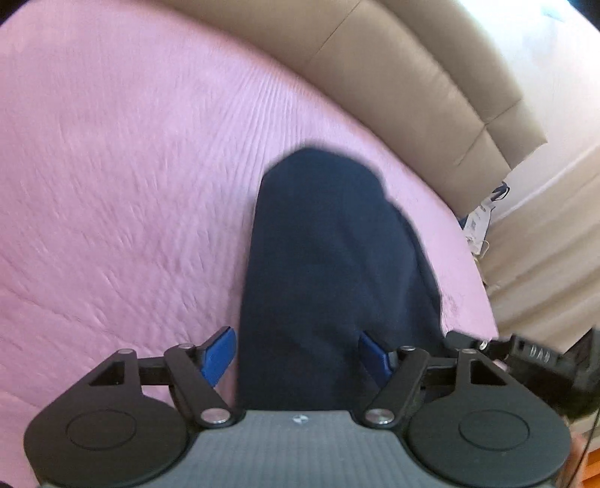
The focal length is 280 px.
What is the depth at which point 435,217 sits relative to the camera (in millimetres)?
811

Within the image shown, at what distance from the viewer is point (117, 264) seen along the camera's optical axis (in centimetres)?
18.7

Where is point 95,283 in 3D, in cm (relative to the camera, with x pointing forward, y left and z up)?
(17.2, 15.4, -1.3)

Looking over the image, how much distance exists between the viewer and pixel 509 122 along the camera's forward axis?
74.1cm

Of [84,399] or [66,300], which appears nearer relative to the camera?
[84,399]

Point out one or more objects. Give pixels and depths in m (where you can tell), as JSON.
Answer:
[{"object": "dark garment", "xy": [330, 263]}, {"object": "pink quilted bedspread", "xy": [113, 188], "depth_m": 0.215}]

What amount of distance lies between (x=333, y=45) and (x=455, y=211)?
0.827 metres

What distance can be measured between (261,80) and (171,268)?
0.495m

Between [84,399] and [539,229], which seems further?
[539,229]

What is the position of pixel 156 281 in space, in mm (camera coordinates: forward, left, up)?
(194, 108, -11)

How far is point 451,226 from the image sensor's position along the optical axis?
0.917 metres

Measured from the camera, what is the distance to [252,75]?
19.33 inches

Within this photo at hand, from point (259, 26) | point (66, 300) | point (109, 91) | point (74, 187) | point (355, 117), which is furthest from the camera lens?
point (355, 117)

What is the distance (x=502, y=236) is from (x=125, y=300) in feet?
5.864

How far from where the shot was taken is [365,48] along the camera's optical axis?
1.896ft

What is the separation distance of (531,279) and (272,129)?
4.696 feet

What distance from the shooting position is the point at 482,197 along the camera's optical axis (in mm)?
999

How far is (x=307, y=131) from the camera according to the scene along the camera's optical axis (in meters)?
0.496
